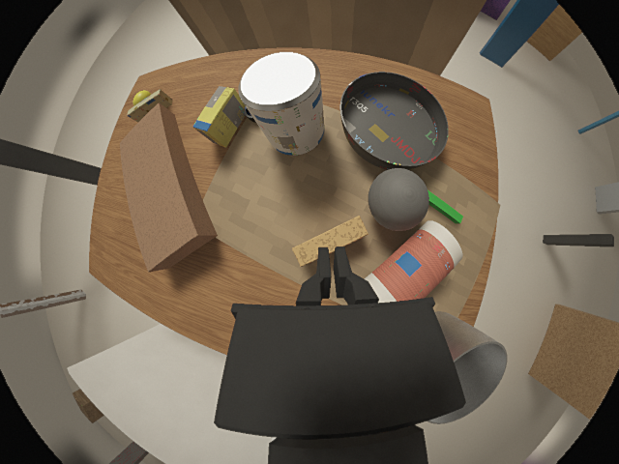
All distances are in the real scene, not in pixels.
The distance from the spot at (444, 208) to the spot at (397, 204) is 3.8 inches.
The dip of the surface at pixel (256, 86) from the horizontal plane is 0 deg.
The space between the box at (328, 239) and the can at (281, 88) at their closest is 3.9 inches.
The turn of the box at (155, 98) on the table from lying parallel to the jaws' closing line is 9 deg.
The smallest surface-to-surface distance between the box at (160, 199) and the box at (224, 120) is 1.8 inches.
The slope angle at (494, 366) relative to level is 90 deg.
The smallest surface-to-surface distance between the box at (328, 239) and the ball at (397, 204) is 0.5 inches.
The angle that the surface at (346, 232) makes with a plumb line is 90 deg.
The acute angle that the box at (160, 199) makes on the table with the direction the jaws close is 62 deg.
